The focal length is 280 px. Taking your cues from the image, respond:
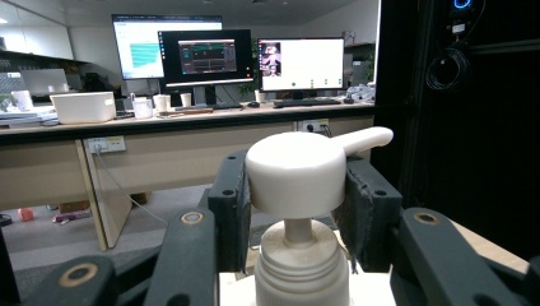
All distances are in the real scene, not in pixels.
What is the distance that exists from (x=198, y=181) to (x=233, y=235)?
161.0cm

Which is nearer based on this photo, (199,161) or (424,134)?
(424,134)

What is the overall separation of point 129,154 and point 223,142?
0.51 metres

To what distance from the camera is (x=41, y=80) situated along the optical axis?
3.59m

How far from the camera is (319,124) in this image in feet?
5.57

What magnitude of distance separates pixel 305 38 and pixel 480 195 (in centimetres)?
130.5

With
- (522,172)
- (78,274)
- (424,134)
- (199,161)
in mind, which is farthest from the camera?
(199,161)

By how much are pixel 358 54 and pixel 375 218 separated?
18.237 ft

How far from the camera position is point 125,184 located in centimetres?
152.1

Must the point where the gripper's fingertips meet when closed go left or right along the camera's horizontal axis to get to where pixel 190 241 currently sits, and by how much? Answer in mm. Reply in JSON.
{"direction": "left", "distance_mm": 28}

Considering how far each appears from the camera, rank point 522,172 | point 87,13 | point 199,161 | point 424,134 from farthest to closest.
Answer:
point 87,13 → point 199,161 → point 424,134 → point 522,172

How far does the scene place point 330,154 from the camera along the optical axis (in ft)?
0.28

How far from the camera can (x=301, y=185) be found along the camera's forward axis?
83 mm

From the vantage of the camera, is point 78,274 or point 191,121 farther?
point 191,121

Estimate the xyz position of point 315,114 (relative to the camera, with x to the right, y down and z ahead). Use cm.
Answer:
(20.5, -17.8, 126.0)

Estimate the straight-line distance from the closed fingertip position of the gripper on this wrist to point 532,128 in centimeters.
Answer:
125.7

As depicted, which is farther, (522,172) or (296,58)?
(296,58)

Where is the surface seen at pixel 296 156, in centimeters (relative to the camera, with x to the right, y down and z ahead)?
(0.8, 0.1, 8.7)

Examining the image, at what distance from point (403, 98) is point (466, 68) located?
29.3cm

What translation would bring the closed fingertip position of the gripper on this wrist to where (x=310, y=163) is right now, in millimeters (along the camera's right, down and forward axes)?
(2, -4, -31)

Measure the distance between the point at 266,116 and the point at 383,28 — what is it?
661 millimetres

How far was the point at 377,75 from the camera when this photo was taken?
4.268ft

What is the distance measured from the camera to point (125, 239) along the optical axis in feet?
5.51

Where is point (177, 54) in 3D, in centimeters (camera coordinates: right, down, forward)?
(-58.3, -62.5, 173.8)

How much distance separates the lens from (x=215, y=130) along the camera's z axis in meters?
1.57

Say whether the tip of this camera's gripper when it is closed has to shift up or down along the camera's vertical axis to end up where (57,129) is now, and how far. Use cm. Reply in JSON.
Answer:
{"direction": "up", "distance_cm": 8.9}

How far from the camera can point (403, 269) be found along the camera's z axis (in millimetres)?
71
